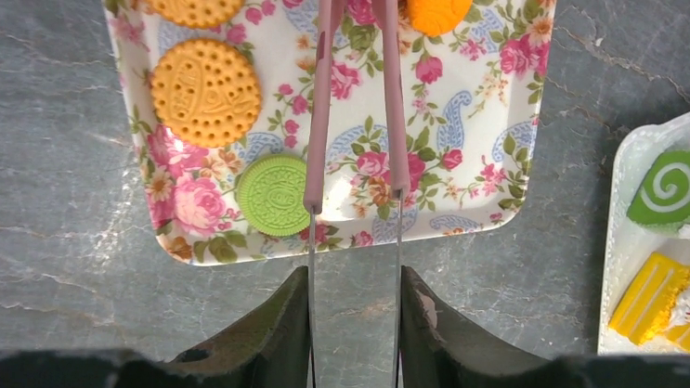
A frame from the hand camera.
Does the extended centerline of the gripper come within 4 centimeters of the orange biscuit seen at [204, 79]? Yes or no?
No.
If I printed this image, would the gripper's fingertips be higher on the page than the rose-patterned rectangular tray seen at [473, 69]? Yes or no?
No.
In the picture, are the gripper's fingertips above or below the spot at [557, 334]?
Above.
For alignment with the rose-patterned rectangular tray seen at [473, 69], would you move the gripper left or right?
Right.
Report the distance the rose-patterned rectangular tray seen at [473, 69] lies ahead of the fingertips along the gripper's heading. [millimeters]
128 millimeters.
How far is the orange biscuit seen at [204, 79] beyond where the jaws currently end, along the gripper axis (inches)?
3.3 inches.
